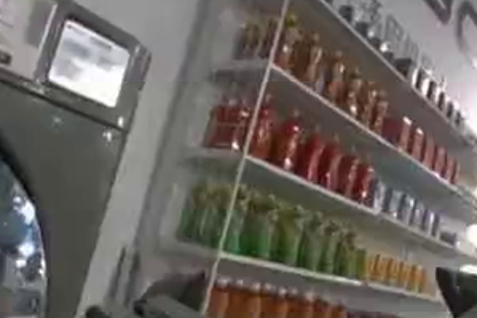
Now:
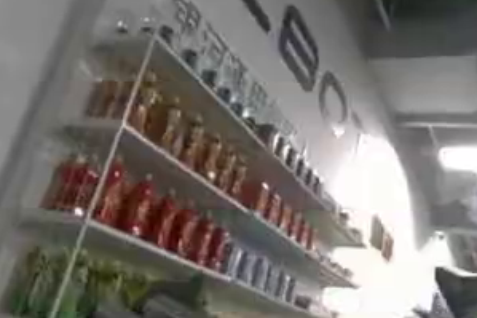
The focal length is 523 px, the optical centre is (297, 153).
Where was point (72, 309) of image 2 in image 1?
[237, 236]
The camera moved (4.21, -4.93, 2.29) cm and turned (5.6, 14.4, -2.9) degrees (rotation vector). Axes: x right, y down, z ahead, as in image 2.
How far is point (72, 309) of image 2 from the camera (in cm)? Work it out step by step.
Same point in image 1: (237, 236)
Lens distortion: small
Without the rotation = (237, 236) rotated by (-5.6, -14.4, 2.9) degrees = (88, 290)
Shift in y = 290 - 309 = -19 px
Pixels from centre = 290 - 153 = 137 px
Depth = (focal length · move down - pixels from centre · move ahead) / shift = (523 · (-4.93) - 137 · 2.29) / (-19) = (-2578.39 - 313.73) / (-19) = -2892.12 / (-19) = 152.2 cm
